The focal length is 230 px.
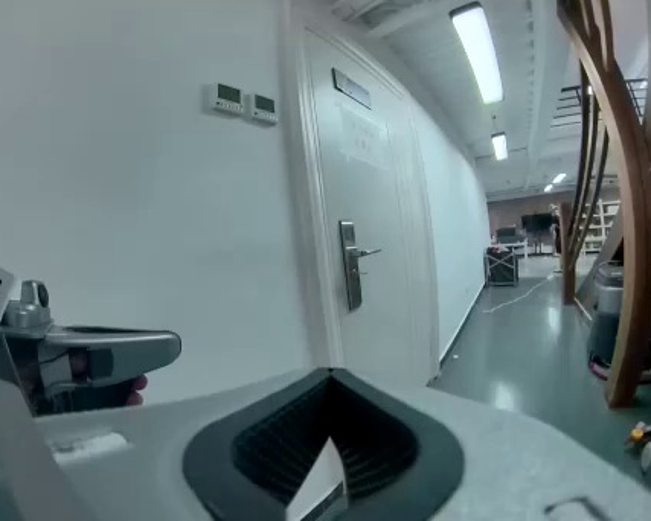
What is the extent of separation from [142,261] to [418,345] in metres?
1.362

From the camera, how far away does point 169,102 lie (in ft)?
1.291

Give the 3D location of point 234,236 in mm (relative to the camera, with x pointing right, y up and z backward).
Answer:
(-214, 54, -520)

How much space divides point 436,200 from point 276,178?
56.52 inches

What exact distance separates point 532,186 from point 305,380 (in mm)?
5013

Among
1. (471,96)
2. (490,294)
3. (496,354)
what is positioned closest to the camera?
(496,354)

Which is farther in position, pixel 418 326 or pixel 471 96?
pixel 471 96

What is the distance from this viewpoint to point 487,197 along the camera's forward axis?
3.693 meters

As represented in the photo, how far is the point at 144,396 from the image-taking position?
351 millimetres

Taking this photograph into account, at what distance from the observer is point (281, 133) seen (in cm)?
61.9

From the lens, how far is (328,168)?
0.770 metres

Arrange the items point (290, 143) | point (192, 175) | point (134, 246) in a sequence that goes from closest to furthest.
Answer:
point (134, 246), point (192, 175), point (290, 143)

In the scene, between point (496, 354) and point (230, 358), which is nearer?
point (230, 358)

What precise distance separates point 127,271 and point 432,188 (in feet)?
5.779

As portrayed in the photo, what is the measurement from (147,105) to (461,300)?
255.5cm

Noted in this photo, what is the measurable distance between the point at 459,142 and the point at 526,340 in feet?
8.181

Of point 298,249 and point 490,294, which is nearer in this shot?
point 298,249

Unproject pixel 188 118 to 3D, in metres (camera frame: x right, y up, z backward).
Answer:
(-0.313, 0.319, -0.428)

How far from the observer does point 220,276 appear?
0.494 metres

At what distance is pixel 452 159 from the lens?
212.6 cm

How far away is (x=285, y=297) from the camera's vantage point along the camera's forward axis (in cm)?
62.6

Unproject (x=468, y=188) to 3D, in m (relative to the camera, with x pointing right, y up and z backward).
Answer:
(1.905, 0.954, -2.685)

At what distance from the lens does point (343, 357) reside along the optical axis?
0.803 m
